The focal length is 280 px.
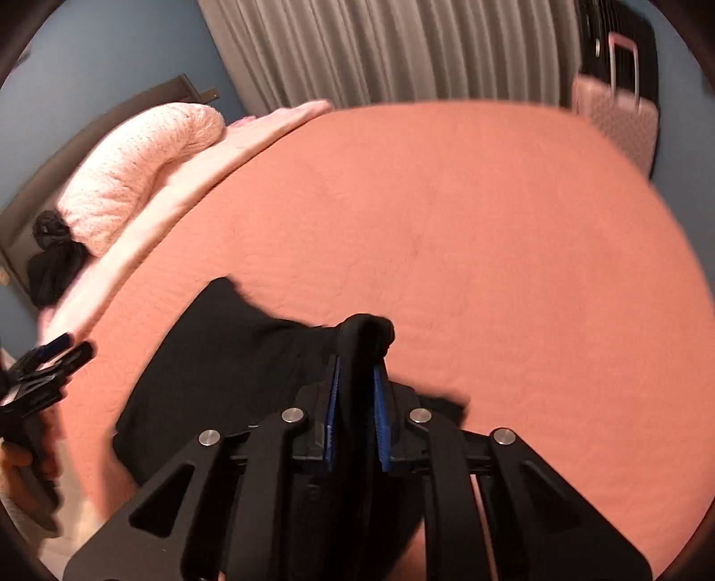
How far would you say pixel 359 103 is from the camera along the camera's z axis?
1.388 metres

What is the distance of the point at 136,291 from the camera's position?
43.4cm

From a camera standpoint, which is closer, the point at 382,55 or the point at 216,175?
the point at 216,175

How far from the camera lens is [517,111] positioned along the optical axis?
65.3 cm

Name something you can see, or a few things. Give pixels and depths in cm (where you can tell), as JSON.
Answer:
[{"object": "salmon quilted bedspread", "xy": [491, 250], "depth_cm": 29.1}, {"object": "black pants", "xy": [233, 357]}]

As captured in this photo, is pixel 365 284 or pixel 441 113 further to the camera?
pixel 441 113

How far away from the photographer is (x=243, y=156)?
78.8cm

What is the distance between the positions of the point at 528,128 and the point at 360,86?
1167mm

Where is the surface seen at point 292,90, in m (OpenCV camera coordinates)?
(-0.429, -1.328, 1.437)

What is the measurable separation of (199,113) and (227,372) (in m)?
1.149

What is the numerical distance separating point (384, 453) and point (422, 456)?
11mm

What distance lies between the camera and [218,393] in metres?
0.225

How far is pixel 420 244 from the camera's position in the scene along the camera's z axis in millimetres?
323

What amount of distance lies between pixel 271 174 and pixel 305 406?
0.672 m

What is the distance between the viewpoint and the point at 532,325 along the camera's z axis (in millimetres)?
218

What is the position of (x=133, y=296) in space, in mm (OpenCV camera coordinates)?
(-457, 12, 425)

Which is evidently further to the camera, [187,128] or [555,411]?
[187,128]

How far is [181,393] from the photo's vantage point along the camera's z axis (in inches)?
9.04
